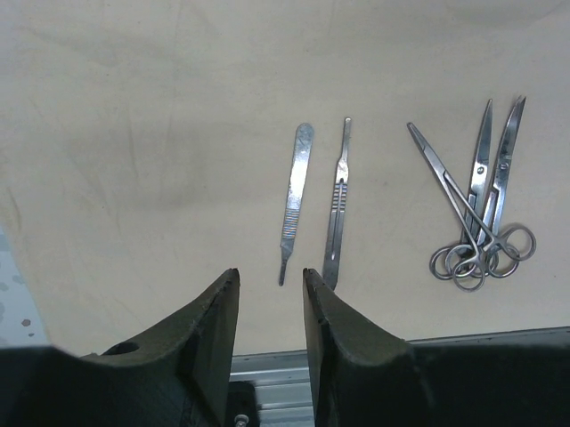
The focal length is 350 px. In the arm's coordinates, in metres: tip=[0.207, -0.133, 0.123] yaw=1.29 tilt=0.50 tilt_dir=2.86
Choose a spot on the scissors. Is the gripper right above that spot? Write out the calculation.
Scissors: at (477, 264)
Where the gripper would land: (277, 199)
Error right in the picture ≈ 0.154 m
Error up in the picture ≈ -0.049 m
Picture right, in the arm's axes = (cos(yaw), sin(yaw)) = (cos(1.29), sin(1.29)) = (0.277, 0.961)
Picture up, in the arm's axes = (-sin(yaw), cos(yaw)) = (-0.961, 0.277)
Move = error right × picture right + error up × picture up = 0.154 × (0.277, 0.961) + (-0.049) × (-0.961, 0.277) = (0.090, 0.134) m
New position = tip + move = (0.207, -0.133) + (0.090, 0.134) = (0.297, 0.001) m
Length of the move = √(0.090² + 0.134²) = 0.161 m
Lined up (within 0.02 m)? 0.161 ≥ 0.02, so no
